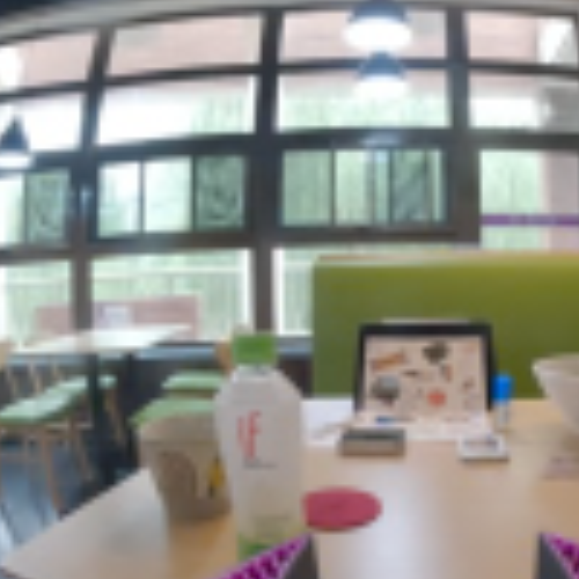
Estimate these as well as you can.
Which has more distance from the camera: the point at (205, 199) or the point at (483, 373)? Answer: the point at (205, 199)
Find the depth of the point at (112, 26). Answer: 3.47 meters
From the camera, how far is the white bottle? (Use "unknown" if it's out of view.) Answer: 0.32 meters
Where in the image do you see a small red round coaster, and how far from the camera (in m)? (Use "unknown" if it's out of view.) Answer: (344, 512), 0.46 meters
